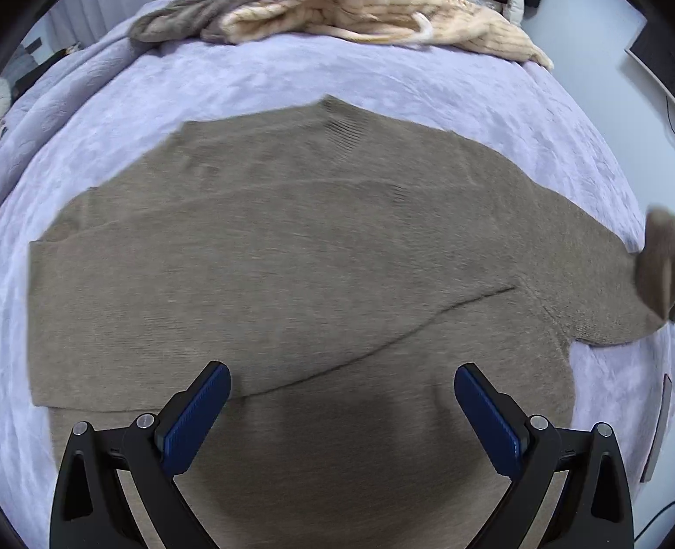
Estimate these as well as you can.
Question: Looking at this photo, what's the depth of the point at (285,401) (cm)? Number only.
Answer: 12.3

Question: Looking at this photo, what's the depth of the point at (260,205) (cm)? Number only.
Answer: 15.9

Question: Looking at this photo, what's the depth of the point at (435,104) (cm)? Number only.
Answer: 21.1

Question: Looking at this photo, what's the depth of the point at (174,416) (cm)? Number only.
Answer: 6.6

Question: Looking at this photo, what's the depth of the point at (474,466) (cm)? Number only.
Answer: 11.2

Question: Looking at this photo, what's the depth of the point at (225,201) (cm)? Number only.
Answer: 15.8

